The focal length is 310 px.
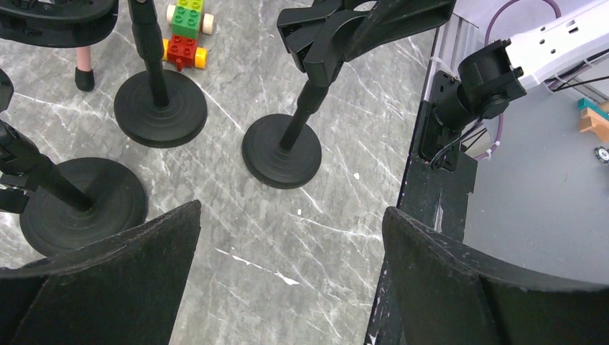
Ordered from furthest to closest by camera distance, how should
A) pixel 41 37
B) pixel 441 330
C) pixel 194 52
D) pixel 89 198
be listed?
pixel 194 52 > pixel 89 198 > pixel 41 37 > pixel 441 330

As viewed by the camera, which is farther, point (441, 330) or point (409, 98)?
point (409, 98)

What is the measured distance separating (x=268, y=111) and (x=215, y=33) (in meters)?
0.15

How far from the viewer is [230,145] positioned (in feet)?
1.36

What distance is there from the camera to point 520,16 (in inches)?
24.95

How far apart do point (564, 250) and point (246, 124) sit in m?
0.58

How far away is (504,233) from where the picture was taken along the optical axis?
0.50 m

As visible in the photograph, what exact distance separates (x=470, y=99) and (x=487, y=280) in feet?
1.49

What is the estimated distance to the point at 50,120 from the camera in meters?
0.36

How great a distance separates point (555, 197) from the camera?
57.1 centimetres

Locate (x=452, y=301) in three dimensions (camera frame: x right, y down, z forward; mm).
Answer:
(38, 33, 79)

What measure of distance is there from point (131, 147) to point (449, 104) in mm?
470

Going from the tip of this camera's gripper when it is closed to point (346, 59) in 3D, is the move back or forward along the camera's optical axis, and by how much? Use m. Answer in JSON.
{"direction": "forward", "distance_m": 0.090}

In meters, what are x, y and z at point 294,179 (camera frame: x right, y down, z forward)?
(-0.013, 0.006, 0.412)

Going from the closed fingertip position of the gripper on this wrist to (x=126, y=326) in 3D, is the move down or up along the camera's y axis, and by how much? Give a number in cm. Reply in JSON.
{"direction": "down", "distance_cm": 2.6}

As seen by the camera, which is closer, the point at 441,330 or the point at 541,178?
the point at 441,330

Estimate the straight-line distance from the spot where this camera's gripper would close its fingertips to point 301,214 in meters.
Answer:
0.26

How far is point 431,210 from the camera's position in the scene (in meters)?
0.47

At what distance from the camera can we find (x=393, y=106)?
1.731 feet

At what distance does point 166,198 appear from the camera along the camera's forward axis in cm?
36.8

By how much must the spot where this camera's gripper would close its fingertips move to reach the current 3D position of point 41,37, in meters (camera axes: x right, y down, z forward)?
(-0.165, -0.107, 0.051)

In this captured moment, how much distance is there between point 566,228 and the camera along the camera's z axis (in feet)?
1.81

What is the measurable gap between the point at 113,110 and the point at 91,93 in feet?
0.11

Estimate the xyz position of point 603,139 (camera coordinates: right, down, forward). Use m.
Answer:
(0.669, -0.077, 0.685)

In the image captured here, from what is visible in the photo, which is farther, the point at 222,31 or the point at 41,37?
the point at 222,31

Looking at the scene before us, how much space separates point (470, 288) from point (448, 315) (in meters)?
0.01

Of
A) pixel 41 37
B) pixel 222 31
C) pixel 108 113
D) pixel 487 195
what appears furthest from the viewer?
pixel 487 195
